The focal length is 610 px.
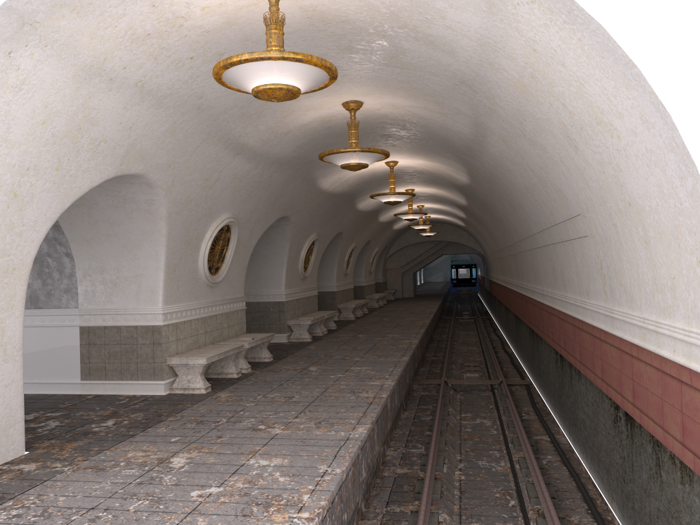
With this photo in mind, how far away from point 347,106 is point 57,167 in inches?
160

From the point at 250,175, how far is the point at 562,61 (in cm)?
635

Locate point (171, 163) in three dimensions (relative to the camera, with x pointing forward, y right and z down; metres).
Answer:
(7.45, -2.20, -1.22)

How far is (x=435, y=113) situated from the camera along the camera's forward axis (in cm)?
837

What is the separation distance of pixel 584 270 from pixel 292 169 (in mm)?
5732

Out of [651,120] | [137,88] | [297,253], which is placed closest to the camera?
[651,120]

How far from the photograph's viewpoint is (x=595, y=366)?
6.81m

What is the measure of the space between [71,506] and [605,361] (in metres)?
5.11

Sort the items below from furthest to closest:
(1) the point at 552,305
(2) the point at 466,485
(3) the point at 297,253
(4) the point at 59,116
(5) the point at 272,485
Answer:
1. (3) the point at 297,253
2. (1) the point at 552,305
3. (2) the point at 466,485
4. (4) the point at 59,116
5. (5) the point at 272,485

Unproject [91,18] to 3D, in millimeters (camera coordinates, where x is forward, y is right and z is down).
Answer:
(4644, -1982, -1867)

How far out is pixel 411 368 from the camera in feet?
38.3

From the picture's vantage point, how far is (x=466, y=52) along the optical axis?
5.46 m

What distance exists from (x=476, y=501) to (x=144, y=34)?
6.17 meters

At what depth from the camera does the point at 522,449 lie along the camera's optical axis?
8536mm

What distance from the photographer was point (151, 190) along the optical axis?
7.63 meters

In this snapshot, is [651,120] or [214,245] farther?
[214,245]

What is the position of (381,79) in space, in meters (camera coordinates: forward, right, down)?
(7.37, 0.38, -2.22)

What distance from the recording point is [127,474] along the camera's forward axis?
5.10 metres

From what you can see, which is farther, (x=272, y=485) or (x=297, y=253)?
(x=297, y=253)

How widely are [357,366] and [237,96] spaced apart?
17.2ft

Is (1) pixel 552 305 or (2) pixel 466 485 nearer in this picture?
(2) pixel 466 485

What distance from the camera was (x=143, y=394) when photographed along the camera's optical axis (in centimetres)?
852

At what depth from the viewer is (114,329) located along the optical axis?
863 cm
